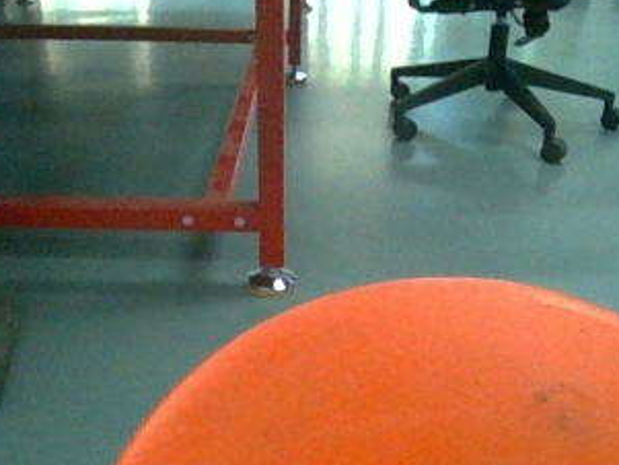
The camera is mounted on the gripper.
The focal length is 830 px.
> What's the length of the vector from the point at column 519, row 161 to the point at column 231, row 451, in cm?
Straight line: 204.7 centimeters.
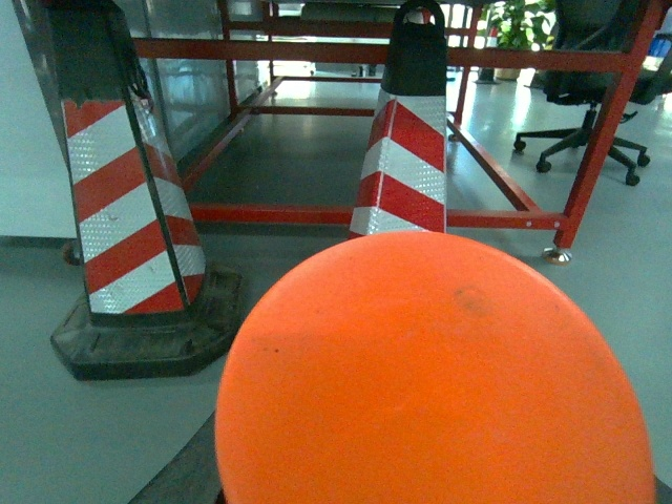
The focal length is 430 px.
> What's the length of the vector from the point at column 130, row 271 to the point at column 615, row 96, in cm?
Straight line: 117.4 centimeters.
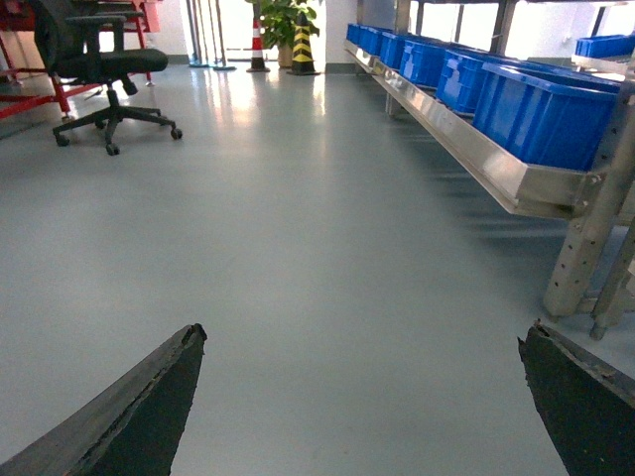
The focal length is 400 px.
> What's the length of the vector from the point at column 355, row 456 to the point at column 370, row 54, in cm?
Straight line: 267.8 centimeters.
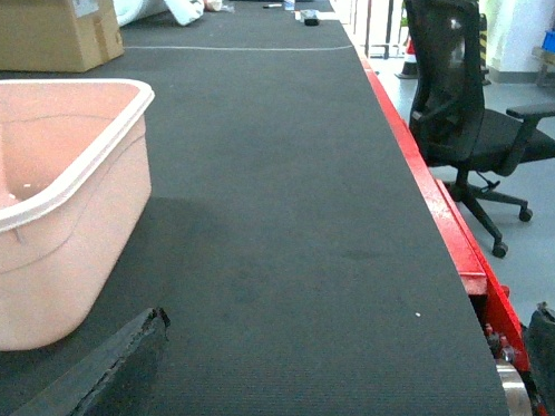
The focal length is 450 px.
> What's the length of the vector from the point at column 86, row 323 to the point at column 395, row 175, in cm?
Straight line: 46.0 centimeters.
